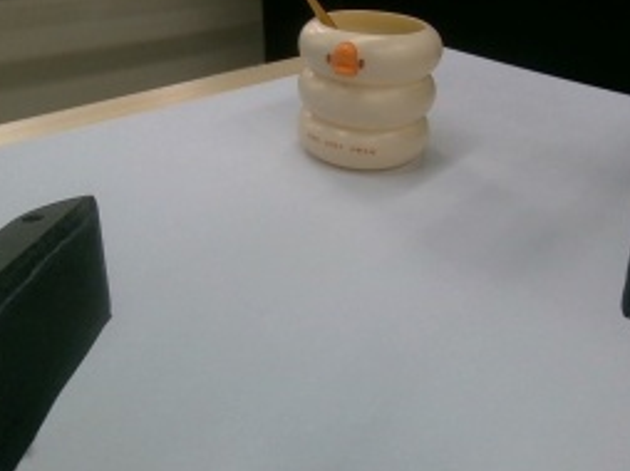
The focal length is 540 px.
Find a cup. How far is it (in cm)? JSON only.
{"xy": [370, 90], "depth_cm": 36.2}
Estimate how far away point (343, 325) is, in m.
0.255
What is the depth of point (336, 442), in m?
0.201
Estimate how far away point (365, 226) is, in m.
0.332
